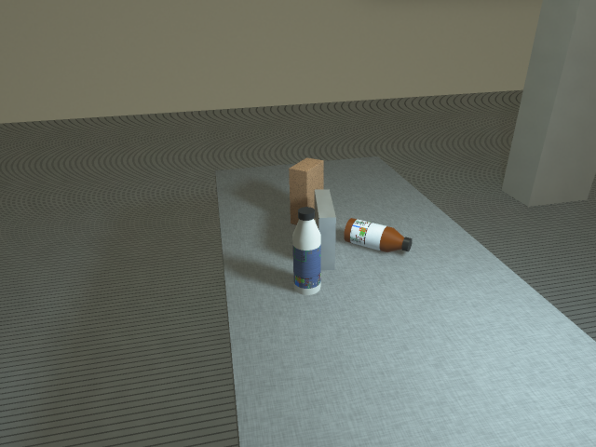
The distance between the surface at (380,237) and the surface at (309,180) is 220 millimetres.
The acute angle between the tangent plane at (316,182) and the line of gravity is 0°.
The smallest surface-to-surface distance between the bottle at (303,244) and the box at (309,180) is 220 millimetres.
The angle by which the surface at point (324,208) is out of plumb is 90°.
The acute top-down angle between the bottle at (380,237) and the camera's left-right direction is 31°.
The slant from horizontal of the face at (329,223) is 90°.
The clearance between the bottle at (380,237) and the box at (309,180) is 115 millimetres.
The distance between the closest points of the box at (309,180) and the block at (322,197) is 50 millimetres.
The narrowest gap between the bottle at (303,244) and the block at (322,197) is 37 millimetres.
